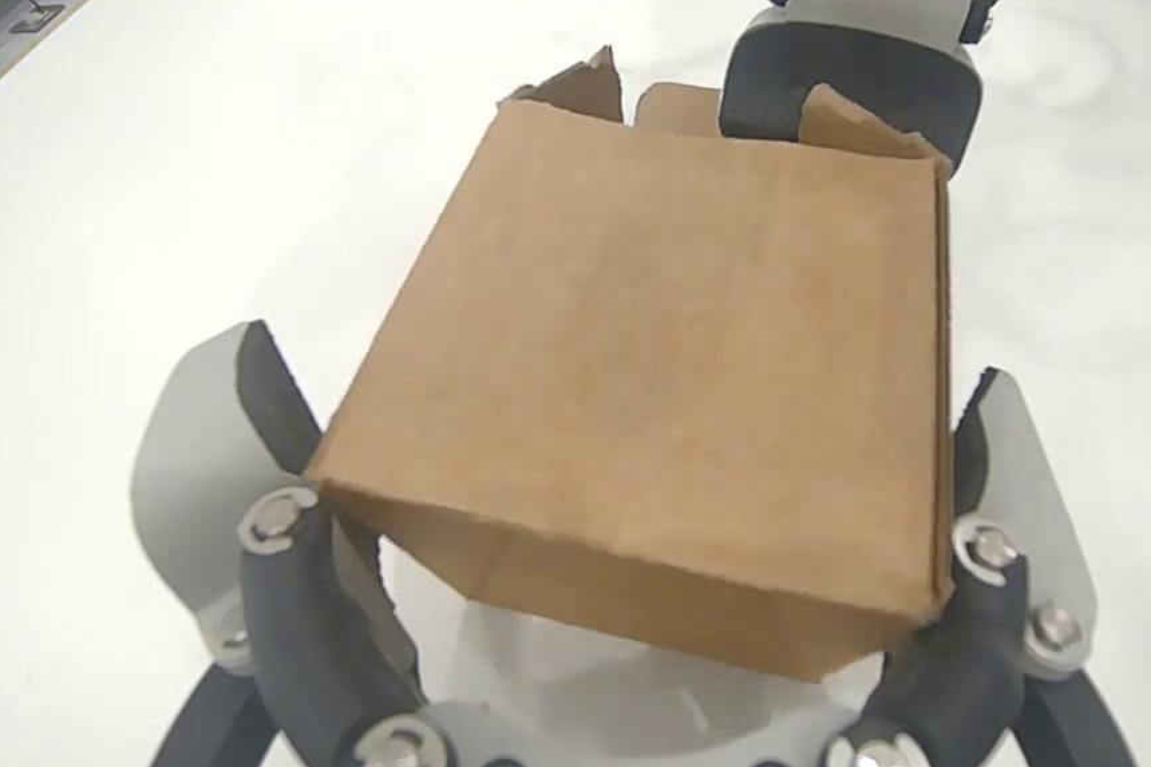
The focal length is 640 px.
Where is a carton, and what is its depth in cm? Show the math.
Pixel: (659, 348)
Edge pixels: (397, 298), (948, 439)
Span in the image = sqrt((948 - 397)^2 + (439 - 298)^2) = 569 px
Actual span: about 8.0 cm
Distance from the camera = focal length * actual span / span in the image = 640 * 8.0 / 569 = 9.0 cm
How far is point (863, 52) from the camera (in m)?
0.14
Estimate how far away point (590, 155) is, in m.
0.11
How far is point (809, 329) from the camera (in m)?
0.09
